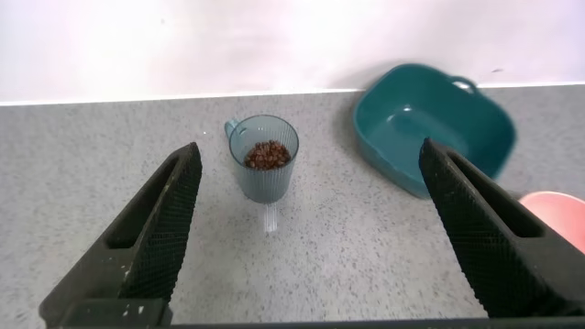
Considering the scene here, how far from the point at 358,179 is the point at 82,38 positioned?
458mm

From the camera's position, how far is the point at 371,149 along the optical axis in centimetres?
40.2

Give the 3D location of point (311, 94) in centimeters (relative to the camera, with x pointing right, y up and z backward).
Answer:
(3.5, 13.1, -55.5)

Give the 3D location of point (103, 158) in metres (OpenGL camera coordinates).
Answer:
(-0.298, 0.010, -0.457)

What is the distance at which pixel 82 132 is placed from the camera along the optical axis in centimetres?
48.0

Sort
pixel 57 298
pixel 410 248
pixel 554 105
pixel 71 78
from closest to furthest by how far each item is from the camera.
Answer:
pixel 57 298 → pixel 410 248 → pixel 71 78 → pixel 554 105

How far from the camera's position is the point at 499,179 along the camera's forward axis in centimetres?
47.8

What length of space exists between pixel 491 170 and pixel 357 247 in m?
0.21

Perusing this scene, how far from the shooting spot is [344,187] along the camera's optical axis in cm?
45.5

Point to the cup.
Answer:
[263,169]

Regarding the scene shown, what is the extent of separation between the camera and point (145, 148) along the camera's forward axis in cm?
47.1

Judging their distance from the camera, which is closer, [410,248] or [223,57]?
[410,248]

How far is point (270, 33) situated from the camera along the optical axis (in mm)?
450

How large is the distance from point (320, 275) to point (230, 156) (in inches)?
8.89

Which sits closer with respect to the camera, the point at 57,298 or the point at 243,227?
the point at 57,298

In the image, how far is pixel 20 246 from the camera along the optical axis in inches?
14.95

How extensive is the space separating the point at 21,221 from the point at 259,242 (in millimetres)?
329

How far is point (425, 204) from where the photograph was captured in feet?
1.47
